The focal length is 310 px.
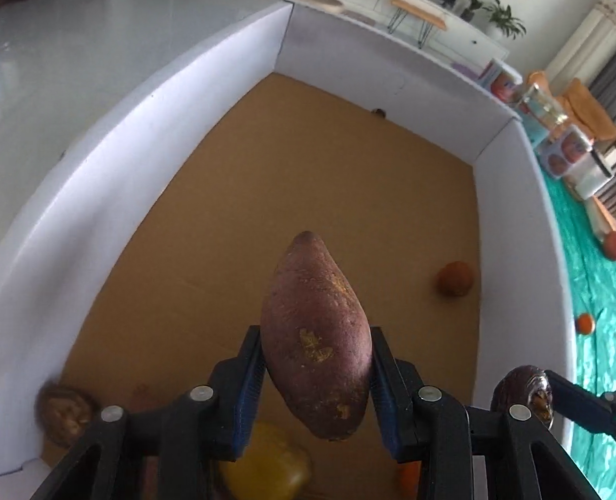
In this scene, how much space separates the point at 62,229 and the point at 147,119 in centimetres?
7.5

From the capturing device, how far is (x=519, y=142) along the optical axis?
0.255 metres

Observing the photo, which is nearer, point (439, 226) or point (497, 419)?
point (497, 419)

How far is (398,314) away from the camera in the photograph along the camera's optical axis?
219mm

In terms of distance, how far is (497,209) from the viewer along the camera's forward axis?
0.895 ft

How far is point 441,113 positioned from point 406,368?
325mm

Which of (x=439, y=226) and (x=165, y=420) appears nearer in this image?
(x=165, y=420)

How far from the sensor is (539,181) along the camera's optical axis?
215mm

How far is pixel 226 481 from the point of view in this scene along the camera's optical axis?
110mm

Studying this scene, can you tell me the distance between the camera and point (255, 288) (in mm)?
197

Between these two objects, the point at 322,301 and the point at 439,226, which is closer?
the point at 322,301

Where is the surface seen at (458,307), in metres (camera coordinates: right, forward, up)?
(0.129, 0.239, -0.049)

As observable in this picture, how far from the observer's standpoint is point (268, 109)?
0.284 metres

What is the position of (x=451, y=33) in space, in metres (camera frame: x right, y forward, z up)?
(1.211, 1.938, 1.861)

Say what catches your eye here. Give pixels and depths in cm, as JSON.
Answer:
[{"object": "sweet potato", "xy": [315, 334], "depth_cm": 8.9}]

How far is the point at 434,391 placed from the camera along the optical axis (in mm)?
74

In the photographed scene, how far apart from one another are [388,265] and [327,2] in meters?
2.525
